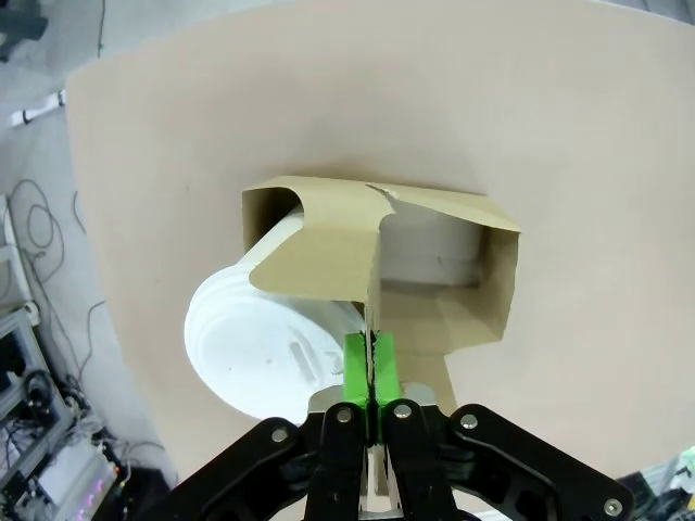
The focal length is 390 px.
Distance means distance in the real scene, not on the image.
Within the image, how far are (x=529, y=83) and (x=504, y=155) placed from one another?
2.69 inches

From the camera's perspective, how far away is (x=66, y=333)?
1436mm

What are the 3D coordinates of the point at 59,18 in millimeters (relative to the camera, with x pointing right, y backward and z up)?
(-1189, -1066, 1021)

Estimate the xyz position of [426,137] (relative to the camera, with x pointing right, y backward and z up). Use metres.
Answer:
(0.064, -0.303, 0.104)

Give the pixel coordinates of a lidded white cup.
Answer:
[255, 337]

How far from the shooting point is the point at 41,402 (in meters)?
1.306

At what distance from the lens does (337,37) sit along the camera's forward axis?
0.281m

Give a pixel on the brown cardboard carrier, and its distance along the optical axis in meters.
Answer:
[445, 277], 0.338 meters

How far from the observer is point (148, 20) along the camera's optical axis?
1.069 meters

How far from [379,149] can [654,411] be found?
479 mm

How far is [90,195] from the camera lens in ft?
1.093

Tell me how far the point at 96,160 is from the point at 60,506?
1.864 metres

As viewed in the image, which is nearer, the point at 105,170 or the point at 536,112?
the point at 536,112

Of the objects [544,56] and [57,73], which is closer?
[544,56]

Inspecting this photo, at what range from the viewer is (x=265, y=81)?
29.5 cm

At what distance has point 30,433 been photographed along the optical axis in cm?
121.1

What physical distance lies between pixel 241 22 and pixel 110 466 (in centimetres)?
219.2

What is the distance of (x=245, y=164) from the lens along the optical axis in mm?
318
